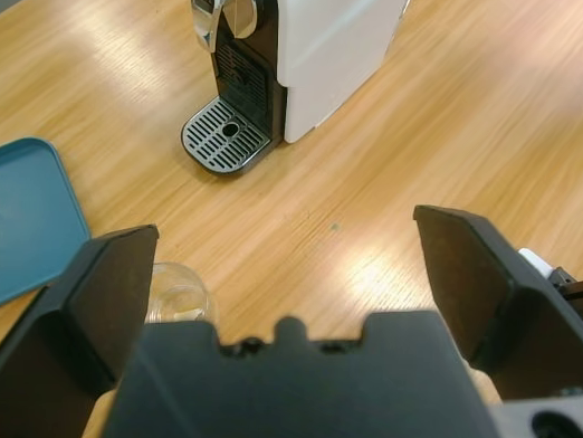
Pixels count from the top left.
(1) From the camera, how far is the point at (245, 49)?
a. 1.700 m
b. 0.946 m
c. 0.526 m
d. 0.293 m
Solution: d. 0.293 m
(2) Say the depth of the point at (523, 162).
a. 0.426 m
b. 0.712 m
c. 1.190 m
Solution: a. 0.426 m
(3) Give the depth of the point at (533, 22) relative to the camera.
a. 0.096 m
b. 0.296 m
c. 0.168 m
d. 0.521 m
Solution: d. 0.521 m
